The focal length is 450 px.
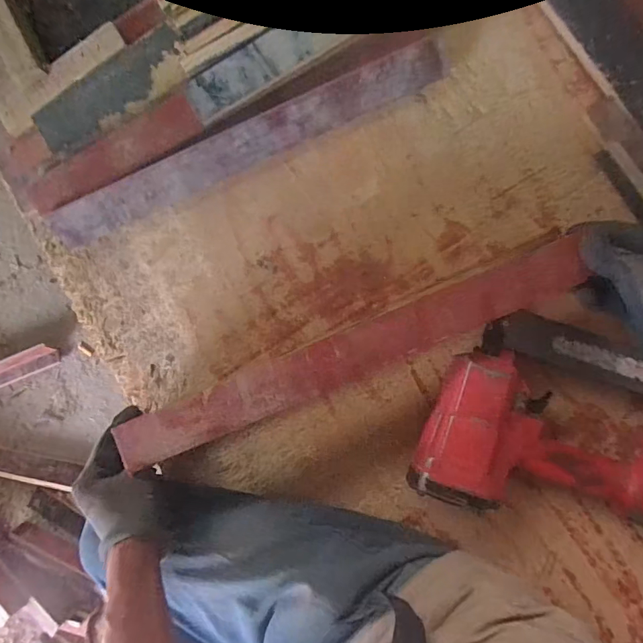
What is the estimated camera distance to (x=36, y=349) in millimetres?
1282

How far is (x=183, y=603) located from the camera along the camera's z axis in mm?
460

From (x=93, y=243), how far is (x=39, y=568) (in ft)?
3.870

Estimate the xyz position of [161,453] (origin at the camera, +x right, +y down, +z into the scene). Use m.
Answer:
(-0.156, 0.129, 0.435)

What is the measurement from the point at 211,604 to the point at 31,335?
47.33 inches

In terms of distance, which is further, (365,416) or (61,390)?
(61,390)

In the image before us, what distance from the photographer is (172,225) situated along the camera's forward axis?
57.2cm

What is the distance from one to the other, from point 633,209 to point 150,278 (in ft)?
1.909

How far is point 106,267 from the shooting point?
1.915 ft

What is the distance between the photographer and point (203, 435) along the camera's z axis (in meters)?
0.439

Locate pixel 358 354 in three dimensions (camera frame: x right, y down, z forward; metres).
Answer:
(0.036, 0.032, 0.436)

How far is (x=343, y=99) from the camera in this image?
528 mm

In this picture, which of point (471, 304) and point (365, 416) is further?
point (365, 416)

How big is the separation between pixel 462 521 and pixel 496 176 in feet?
1.326

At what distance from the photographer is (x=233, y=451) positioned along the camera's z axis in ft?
1.793

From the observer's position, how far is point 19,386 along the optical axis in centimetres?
129.2

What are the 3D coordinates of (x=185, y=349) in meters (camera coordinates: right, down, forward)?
(-0.171, 0.035, 0.563)

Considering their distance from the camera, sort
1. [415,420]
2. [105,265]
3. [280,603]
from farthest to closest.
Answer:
1. [105,265]
2. [415,420]
3. [280,603]

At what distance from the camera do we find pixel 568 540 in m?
0.504

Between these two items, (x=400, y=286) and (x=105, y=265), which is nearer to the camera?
(x=400, y=286)

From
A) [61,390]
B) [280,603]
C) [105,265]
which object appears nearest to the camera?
[280,603]

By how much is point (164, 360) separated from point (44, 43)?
0.500 meters

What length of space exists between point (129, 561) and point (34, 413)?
1.135 m
